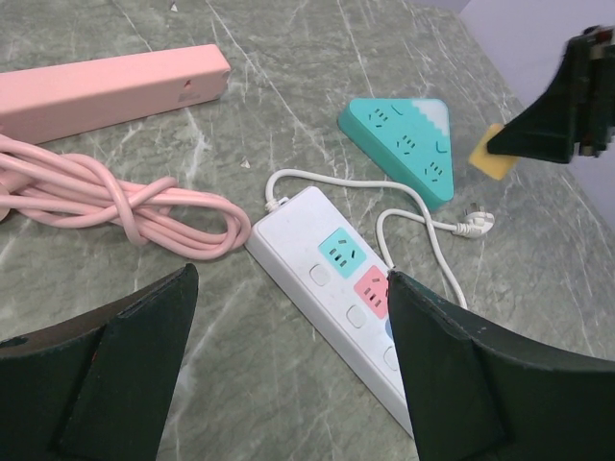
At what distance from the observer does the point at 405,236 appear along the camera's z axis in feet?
1.279

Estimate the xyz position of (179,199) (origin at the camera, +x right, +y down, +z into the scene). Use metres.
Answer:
(-0.084, -0.022, 0.248)

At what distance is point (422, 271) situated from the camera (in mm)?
379

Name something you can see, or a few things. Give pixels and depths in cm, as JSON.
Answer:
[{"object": "white power strip", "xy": [332, 279], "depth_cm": 28.9}, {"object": "pink strip", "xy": [105, 85], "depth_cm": 26.0}]

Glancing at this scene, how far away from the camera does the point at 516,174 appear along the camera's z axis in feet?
1.840

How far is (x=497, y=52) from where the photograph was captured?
0.732 meters

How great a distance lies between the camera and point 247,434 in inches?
9.52

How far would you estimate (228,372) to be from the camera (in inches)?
9.99

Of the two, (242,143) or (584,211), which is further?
(584,211)

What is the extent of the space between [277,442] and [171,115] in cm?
27.2

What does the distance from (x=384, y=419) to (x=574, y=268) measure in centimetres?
39.4

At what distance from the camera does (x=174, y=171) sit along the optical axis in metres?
0.304

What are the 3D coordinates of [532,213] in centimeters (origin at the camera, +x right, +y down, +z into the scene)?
(32.2, -2.7, 53.0)

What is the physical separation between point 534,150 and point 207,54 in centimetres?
31.1

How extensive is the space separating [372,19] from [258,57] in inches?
10.15

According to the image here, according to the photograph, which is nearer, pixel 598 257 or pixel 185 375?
pixel 185 375

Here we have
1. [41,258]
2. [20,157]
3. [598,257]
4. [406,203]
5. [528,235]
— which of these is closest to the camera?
[20,157]

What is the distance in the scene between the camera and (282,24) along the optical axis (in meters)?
0.461
